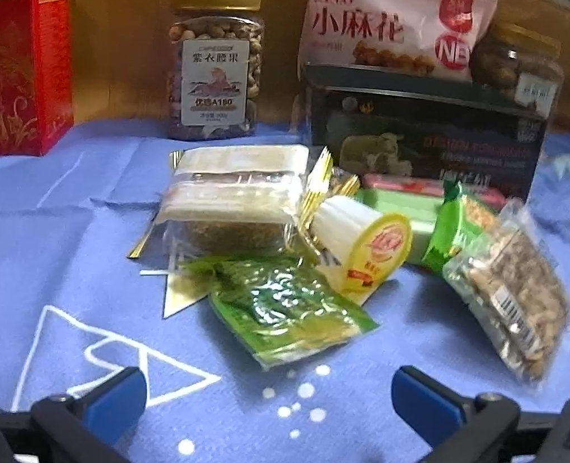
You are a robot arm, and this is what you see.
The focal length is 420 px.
What's the camera depth reading for the point at (238, 192)? Spell it out.
Answer:
two hundred twenty-eight millimetres
Find the distance between the point at (433, 98) and the camera. Spell it out.
Answer:
two hundred ninety-one millimetres
How far off is the point at (159, 216) from whoever took this picture? Spell it out.
Answer:
two hundred twenty-eight millimetres
Between the point at (159, 216) and the point at (176, 309), how far is it? Spell it out.
Answer:
fifty-eight millimetres
From the camera, how far is the point at (216, 307)? Spell it out.
Answer:
one hundred ninety-one millimetres
Pick the nearer of the point at (176, 309) and the point at (5, 112).
Answer:
the point at (176, 309)
I need to know if the point at (319, 135) is closer than 500 millimetres to the camera.
Answer:
yes
